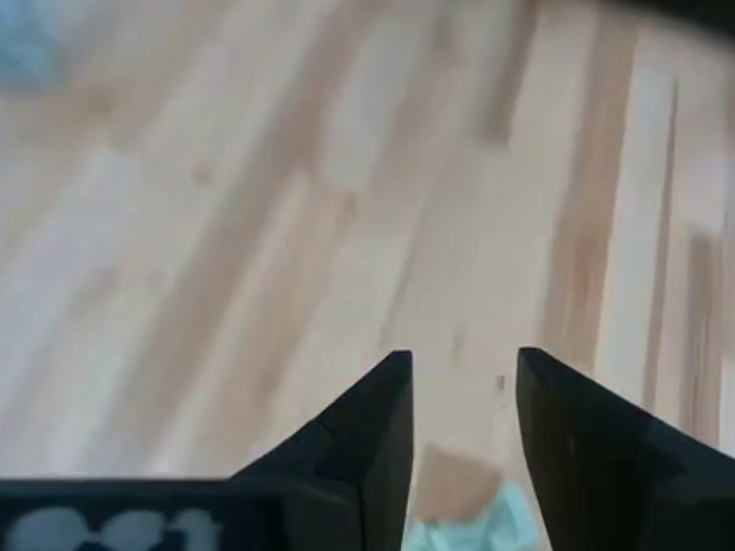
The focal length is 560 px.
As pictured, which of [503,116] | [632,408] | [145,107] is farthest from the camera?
[503,116]

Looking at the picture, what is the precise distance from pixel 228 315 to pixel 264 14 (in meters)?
0.26

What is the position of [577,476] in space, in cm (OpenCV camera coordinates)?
(2.9, 2.8, 7.4)

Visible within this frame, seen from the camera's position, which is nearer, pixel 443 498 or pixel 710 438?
pixel 443 498

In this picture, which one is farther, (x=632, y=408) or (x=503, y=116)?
(x=503, y=116)

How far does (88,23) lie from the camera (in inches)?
16.92

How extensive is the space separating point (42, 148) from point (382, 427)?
38.6cm

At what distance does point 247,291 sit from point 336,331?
0.197 feet

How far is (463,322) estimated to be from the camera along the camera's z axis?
35.4 cm

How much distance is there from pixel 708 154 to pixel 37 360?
1.655 feet

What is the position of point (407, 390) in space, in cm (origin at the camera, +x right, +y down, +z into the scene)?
(0.7, 1.8, 8.9)

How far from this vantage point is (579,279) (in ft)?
1.24

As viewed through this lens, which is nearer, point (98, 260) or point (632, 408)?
point (632, 408)

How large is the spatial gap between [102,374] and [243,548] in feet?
1.04

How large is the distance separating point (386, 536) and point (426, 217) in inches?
12.90

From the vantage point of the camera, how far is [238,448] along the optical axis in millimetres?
310

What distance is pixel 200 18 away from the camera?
1.460 ft

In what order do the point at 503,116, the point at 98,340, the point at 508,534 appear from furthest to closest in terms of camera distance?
the point at 503,116
the point at 98,340
the point at 508,534

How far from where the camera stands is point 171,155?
0.39m

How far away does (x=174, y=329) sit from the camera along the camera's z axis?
0.34 m

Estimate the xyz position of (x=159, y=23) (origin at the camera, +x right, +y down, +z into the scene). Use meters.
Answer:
(-0.157, -0.191, 0.437)

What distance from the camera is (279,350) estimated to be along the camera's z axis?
33.5 cm

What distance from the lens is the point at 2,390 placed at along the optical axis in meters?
0.31
